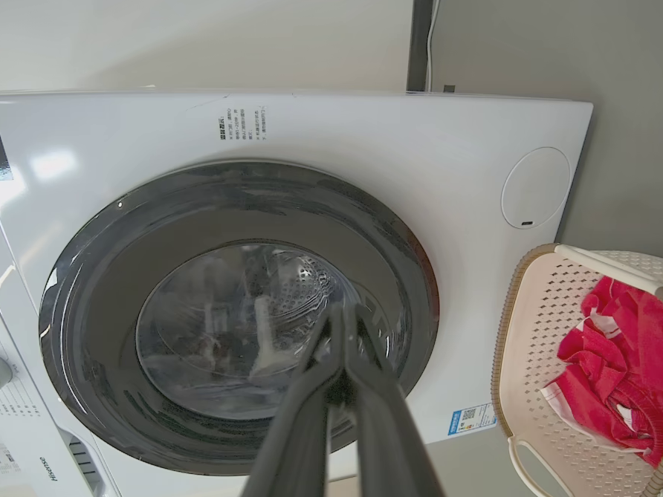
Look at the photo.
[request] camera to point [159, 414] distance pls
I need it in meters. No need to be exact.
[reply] 0.49
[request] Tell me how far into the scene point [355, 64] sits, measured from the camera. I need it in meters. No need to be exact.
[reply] 0.90
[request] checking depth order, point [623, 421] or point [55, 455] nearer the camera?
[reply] point [623, 421]
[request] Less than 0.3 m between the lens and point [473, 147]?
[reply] Nope
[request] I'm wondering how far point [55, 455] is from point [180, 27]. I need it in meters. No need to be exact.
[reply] 0.82
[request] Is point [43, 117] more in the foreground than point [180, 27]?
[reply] Yep
